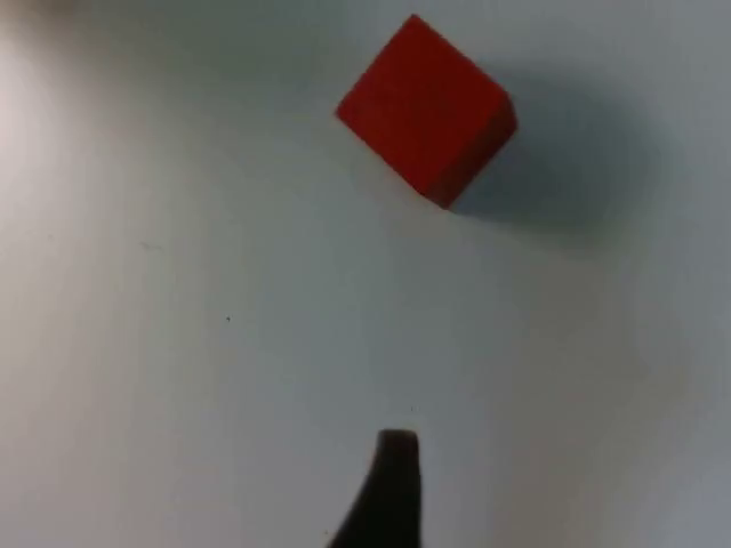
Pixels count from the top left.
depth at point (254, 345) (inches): 13.2
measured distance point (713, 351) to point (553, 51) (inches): 5.5
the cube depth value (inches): 10.3
